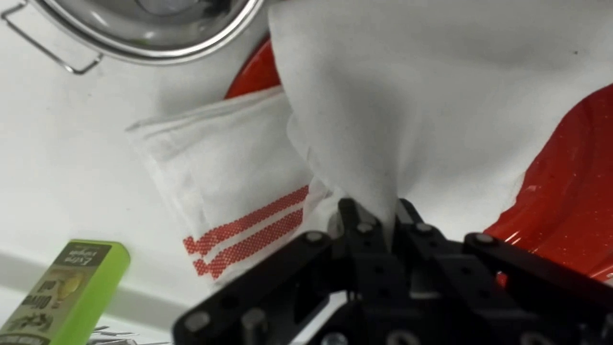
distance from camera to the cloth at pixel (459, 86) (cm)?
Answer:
Around 16.4 centimeters
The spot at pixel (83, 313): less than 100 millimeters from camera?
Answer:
No
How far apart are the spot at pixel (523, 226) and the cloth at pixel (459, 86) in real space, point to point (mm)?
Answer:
Around 124 millimeters
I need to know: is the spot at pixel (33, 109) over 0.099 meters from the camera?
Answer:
Yes
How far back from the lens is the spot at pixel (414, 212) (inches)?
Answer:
Around 5.7 inches
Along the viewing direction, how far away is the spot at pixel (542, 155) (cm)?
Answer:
Around 20.4 centimeters
